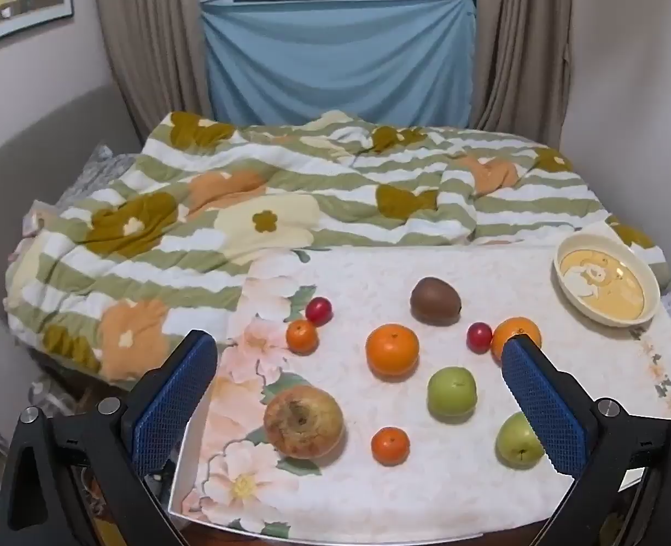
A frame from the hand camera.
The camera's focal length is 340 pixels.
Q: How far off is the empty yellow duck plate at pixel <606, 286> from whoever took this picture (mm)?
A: 400 millimetres
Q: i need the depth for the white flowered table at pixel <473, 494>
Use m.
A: 0.251 metres
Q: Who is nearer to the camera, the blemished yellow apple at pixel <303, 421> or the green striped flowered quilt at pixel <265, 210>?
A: the blemished yellow apple
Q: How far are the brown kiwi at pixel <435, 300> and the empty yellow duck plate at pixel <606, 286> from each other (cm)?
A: 29.9 centimetres
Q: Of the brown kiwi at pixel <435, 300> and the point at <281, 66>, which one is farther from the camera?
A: the point at <281, 66>
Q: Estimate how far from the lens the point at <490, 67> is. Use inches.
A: 46.9 inches
